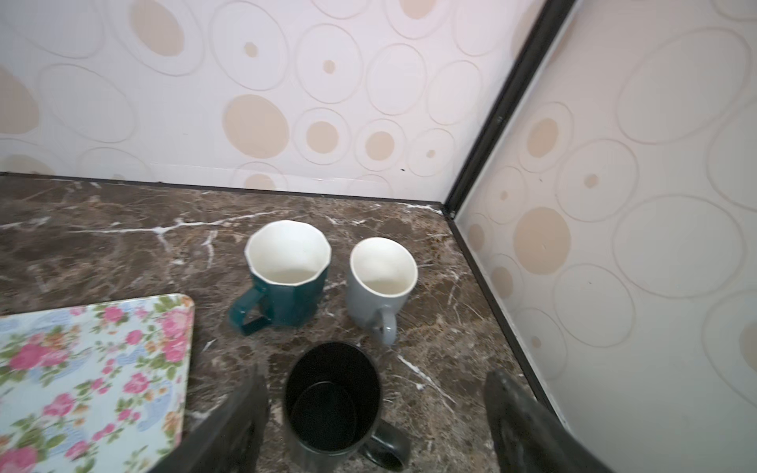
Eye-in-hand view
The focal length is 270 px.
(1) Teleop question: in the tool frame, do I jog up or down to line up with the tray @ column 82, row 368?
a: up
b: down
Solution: b: down
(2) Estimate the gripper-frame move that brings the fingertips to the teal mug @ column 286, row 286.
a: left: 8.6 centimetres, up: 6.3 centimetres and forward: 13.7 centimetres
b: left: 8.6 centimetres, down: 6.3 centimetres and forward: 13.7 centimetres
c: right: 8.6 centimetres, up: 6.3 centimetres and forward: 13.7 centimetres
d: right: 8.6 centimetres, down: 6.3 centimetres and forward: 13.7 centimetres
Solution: b: left: 8.6 centimetres, down: 6.3 centimetres and forward: 13.7 centimetres
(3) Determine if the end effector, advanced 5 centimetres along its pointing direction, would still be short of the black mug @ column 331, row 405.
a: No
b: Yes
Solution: b: Yes
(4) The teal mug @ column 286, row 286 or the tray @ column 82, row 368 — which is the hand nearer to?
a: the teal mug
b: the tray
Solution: a: the teal mug
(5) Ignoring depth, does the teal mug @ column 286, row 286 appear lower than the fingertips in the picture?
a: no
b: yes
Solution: a: no
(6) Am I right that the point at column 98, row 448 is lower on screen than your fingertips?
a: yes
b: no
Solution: a: yes
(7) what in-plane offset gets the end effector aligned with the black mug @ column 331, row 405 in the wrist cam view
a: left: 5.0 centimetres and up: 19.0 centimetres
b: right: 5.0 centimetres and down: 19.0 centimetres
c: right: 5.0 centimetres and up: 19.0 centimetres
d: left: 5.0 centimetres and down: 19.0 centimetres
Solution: d: left: 5.0 centimetres and down: 19.0 centimetres
